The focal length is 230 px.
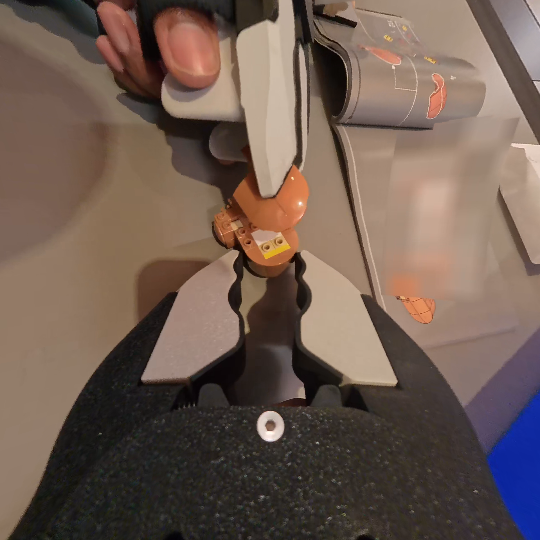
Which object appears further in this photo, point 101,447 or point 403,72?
point 403,72

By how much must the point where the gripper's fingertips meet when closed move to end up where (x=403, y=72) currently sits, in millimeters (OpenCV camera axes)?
(103, -142, 31)

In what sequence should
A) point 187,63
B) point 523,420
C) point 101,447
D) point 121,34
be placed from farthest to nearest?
point 523,420
point 121,34
point 187,63
point 101,447

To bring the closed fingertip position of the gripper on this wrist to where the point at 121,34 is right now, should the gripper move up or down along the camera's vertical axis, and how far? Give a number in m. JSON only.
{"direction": "up", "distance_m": 0.108}

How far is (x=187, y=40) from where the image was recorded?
85 millimetres

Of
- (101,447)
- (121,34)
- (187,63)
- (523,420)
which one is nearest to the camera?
(101,447)

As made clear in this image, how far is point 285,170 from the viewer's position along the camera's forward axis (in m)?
0.097

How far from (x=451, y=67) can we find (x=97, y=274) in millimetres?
310

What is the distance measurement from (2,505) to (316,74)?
13.58 inches

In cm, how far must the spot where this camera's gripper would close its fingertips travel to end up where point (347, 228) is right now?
7.2

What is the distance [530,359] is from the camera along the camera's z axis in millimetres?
180

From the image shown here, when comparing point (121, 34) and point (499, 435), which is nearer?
point (121, 34)

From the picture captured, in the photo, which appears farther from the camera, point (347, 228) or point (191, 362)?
point (347, 228)

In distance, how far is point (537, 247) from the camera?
0.194m

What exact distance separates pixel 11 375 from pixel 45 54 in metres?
0.209

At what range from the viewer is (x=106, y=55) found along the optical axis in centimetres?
12.7

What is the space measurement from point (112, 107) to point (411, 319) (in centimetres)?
26.2

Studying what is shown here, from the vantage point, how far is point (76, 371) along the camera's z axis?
11.8cm

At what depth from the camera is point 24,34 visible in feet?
0.519

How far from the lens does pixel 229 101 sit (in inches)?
3.64

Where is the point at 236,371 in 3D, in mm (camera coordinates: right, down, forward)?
(-11, 33, 74)

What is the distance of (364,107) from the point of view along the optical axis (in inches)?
6.91

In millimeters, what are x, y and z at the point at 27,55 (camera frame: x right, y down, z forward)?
(-166, -147, 155)

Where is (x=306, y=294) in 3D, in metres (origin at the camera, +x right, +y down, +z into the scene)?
(0.016, 0.010, 0.097)

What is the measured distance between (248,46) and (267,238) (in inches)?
3.09

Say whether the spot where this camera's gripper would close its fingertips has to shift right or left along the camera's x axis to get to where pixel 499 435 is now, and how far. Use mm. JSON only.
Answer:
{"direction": "right", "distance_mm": 160}

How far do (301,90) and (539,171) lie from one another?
229 mm
